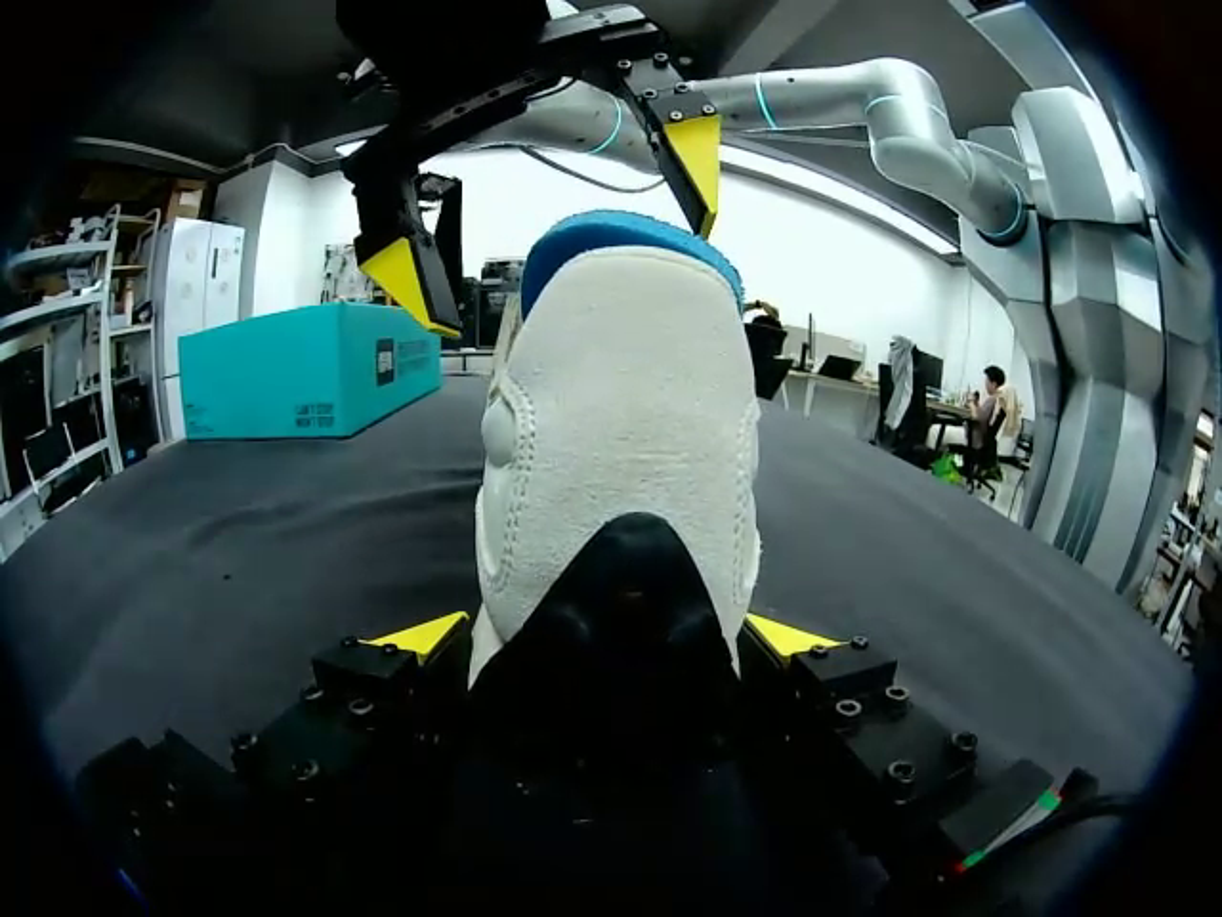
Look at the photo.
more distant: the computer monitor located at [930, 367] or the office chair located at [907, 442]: the computer monitor
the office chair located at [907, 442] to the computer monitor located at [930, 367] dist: 206.0 cm
